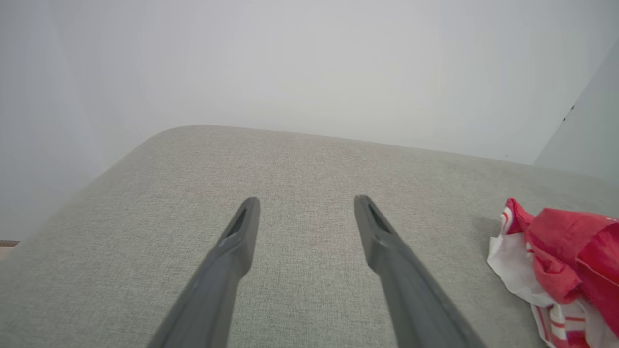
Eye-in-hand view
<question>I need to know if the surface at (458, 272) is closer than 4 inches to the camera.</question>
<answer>no</answer>
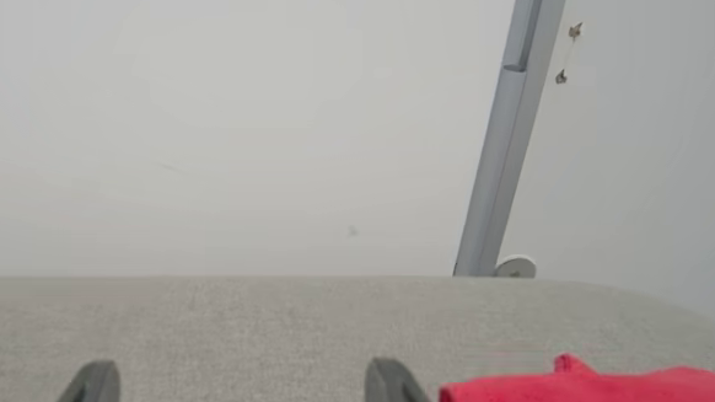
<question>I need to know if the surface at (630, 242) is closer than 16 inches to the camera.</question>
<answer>no</answer>
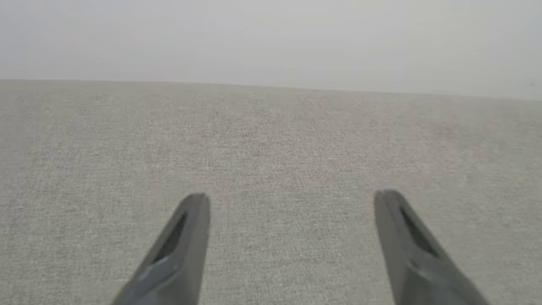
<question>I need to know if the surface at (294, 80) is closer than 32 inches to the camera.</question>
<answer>yes</answer>
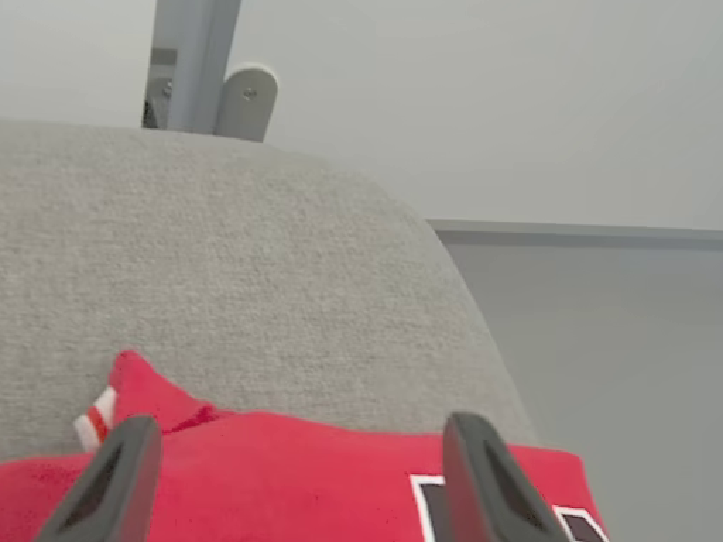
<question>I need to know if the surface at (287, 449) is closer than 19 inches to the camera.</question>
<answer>yes</answer>
